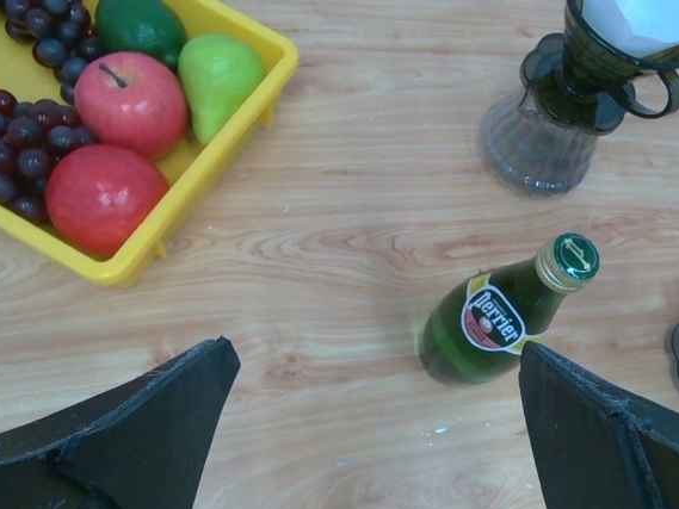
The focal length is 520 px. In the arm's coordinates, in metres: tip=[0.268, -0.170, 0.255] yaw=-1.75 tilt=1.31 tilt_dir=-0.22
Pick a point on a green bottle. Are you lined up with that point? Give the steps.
Green bottle: pixel (491, 316)
Where the gripper would land if lowered vertically: (314, 449)
Offset right in the image ≈ 0.089 m
Offset up in the image ≈ 0.062 m
Image right, in the arm's axes = (cos(yaw), sin(yaw)) = (cos(-1.75), sin(-1.75)) = (-0.178, -0.984)
Image up, in the arm's axes = (-sin(yaw), cos(yaw)) = (0.984, -0.178)
Move = offset right × image right + offset up × image up = 0.089 × (-0.178, -0.984) + 0.062 × (0.984, -0.178) = (0.045, -0.099) m
Goal = tip + move = (0.268, -0.170) + (0.045, -0.099) = (0.313, -0.269) m
Length of the move = √(0.045² + (-0.099)²) = 0.109 m
Lined up (within 0.02 m)? 0.109 ≥ 0.02, so no
